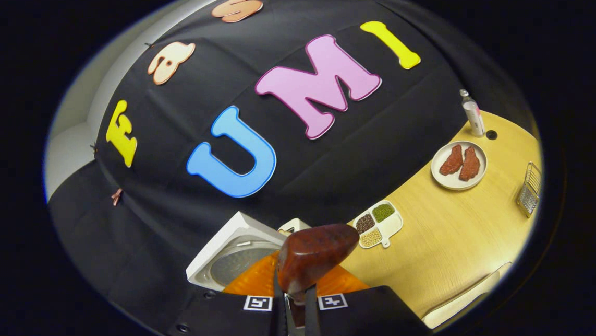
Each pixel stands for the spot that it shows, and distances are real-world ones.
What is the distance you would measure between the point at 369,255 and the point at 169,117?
2.951 ft

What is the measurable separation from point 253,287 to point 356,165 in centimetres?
56.7

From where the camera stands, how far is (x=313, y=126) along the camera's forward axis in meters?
0.525

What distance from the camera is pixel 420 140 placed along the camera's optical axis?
0.547 metres

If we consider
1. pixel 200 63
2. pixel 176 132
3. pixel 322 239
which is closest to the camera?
pixel 322 239

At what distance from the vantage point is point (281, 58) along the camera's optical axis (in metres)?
0.435

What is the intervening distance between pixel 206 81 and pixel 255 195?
0.512 meters

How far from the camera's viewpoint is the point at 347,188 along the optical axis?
0.609 meters

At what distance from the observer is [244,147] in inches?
20.96

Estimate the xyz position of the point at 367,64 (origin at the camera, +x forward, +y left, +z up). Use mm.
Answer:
(450, -250, 423)

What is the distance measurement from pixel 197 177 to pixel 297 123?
44.0cm

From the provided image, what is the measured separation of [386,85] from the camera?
0.477m

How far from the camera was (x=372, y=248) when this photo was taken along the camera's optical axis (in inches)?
16.51

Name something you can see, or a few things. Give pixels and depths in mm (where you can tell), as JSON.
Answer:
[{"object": "wooden spoon", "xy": [314, 254], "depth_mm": 59}, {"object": "wire chopstick holder", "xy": [528, 190]}, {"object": "small bottle", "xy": [473, 115]}, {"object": "table", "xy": [453, 235]}]

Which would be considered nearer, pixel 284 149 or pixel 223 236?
pixel 223 236

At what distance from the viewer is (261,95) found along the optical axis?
48.1 cm

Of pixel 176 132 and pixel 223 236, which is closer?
pixel 223 236

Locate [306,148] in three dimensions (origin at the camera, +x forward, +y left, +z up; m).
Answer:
(0.550, -0.028, 0.074)
